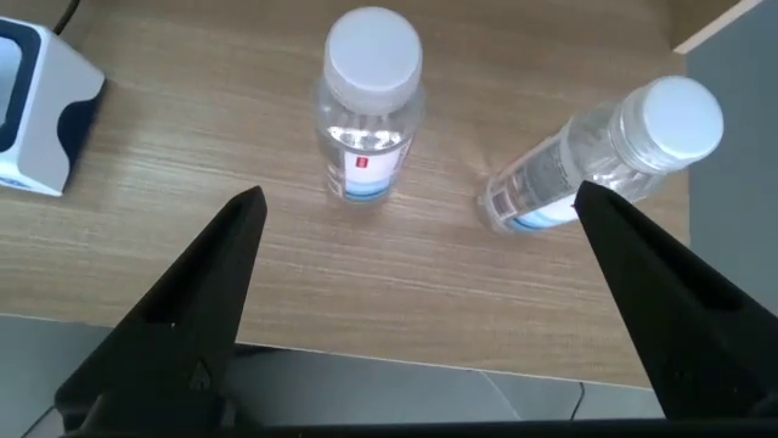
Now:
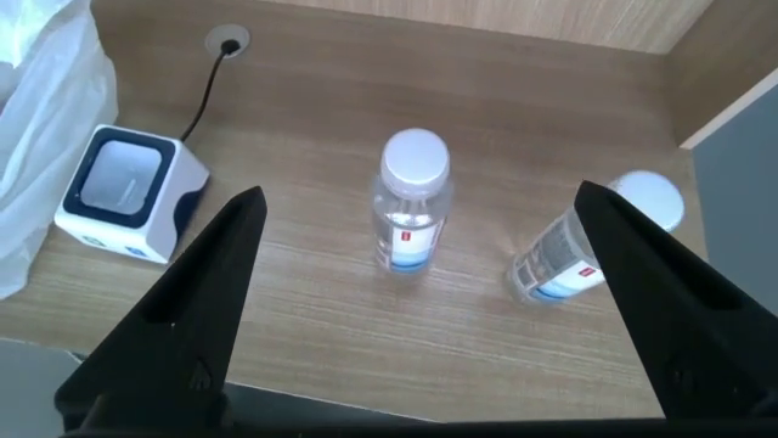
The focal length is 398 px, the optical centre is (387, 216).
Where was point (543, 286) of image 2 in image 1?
[523, 216]
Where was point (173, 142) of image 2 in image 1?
[36, 30]
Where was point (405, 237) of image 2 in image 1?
[361, 164]
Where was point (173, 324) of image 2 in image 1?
on the gripper
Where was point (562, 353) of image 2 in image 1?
[533, 283]
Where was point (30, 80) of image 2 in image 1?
out of view
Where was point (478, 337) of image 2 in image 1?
[444, 270]
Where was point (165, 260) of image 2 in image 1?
[57, 192]
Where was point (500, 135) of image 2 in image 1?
[475, 31]
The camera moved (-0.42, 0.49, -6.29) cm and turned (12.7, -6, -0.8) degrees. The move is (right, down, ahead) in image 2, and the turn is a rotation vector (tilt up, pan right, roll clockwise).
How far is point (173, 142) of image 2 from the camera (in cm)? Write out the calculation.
In image 1: (36, 30)
Lens distortion: small
With the camera's turn undone = (36, 30) rotated by (-12.7, 6, 0.8) degrees = (126, 135)
Disparity in x = 126 - 173 = -47 px
Pixels from centre = 126 - 387 = -261 px
Depth = (focal length * move right - pixels from centre * move ahead) / disparity = (398 * (-0.42) - (-261) * (-6.29)) / (-47) = (-167.16 - 1641.69) / (-47) = -1808.85 / (-47) = 38.5 cm
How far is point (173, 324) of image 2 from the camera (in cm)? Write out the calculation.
In image 1: it moves with the camera, so can't triangulate
Depth by eye ~ 7.6 cm
